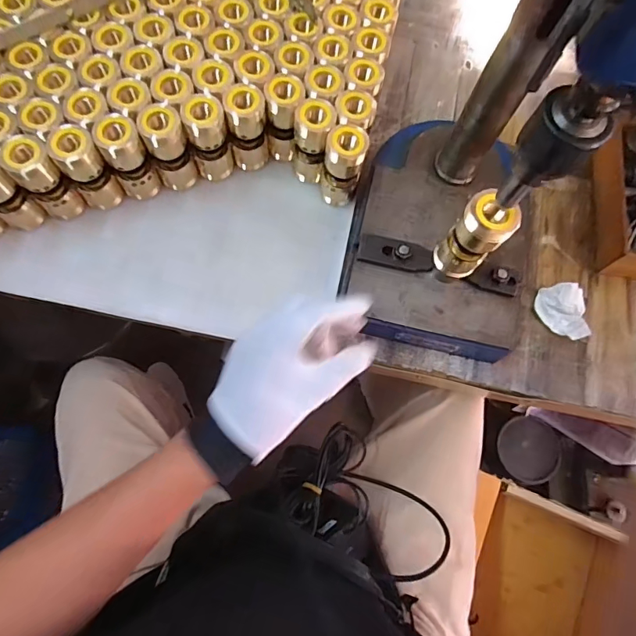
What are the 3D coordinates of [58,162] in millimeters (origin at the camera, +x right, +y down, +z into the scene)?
(-246, -148, 430)

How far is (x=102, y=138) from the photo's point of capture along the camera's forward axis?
1.413 feet

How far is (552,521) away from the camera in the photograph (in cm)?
87.9

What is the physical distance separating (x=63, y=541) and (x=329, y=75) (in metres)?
0.467

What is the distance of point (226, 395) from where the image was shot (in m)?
0.345

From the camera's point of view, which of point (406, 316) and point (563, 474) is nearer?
point (406, 316)

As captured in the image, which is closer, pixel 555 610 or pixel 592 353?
pixel 592 353

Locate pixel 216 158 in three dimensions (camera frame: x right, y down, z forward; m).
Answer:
(-0.110, -0.174, 0.495)

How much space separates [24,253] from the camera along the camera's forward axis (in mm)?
480

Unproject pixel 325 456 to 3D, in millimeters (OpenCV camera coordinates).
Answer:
(9, 164, 537)

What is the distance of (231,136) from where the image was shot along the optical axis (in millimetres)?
482

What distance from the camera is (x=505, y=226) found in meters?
0.355

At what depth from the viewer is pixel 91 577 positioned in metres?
0.323

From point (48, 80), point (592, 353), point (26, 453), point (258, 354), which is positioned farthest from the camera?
point (26, 453)

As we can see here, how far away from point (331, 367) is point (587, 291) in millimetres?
343

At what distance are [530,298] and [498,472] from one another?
729mm

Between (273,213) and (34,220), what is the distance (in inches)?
9.94

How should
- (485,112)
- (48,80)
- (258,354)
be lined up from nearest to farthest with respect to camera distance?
(258,354)
(485,112)
(48,80)

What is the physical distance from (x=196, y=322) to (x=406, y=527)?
34.6 centimetres

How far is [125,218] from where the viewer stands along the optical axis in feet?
1.622

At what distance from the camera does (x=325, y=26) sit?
1.583ft

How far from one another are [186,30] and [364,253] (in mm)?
300

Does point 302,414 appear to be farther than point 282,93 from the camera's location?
No
